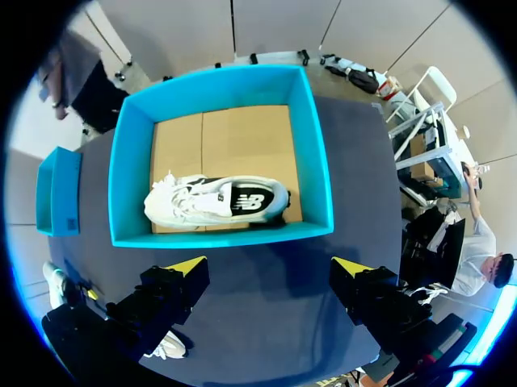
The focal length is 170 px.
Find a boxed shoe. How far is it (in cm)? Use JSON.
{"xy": [214, 202], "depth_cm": 25.2}
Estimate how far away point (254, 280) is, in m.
0.347
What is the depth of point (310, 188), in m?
0.295
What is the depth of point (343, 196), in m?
0.379
